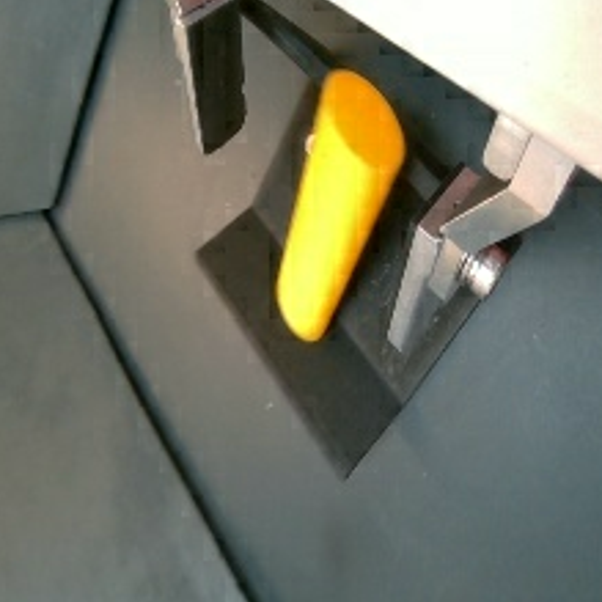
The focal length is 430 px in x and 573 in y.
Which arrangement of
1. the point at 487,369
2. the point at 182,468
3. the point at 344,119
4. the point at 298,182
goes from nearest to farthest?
1. the point at 344,119
2. the point at 487,369
3. the point at 298,182
4. the point at 182,468

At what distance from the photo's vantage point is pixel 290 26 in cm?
16.9

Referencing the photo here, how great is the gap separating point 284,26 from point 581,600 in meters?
0.216

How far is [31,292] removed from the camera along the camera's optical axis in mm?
346

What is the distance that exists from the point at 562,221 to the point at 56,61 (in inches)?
13.41

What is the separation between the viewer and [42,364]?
0.325m

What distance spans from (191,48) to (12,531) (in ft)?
0.927

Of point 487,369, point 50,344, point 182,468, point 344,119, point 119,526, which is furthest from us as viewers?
point 50,344

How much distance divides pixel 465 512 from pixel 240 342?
0.475ft

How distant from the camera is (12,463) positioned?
299mm

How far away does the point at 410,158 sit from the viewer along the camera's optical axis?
152 mm

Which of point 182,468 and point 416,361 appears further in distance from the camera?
point 182,468

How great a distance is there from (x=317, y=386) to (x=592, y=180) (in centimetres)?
13.2

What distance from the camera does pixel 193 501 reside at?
0.295 m

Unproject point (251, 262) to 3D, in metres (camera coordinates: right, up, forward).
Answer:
(-0.027, 0.016, 0.235)

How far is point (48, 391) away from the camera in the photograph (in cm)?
31.7

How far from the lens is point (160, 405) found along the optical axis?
1.040 feet

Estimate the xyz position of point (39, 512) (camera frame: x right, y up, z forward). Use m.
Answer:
(-0.181, -0.110, 0.288)

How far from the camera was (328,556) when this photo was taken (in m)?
0.250

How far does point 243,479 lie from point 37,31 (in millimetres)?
285

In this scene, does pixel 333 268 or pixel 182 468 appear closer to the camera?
pixel 333 268

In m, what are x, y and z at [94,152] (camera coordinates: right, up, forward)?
(-0.165, 0.089, 0.334)

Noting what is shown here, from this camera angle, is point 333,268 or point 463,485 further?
point 463,485
